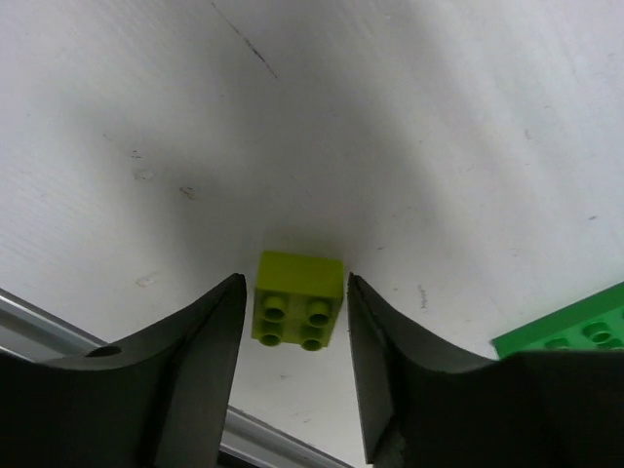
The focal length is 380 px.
the spot at (76, 53) observed depth: 0.099 metres
the spot at (221, 136) observed depth: 0.114 metres
the spot at (252, 292) observed depth: 0.160 metres
